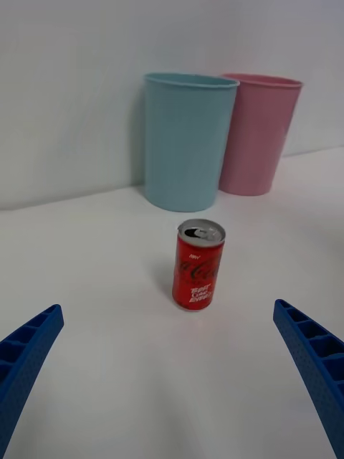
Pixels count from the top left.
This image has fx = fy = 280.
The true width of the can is 2.0 inches.
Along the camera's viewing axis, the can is 11.8 inches out.
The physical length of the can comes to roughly 4.3 inches.
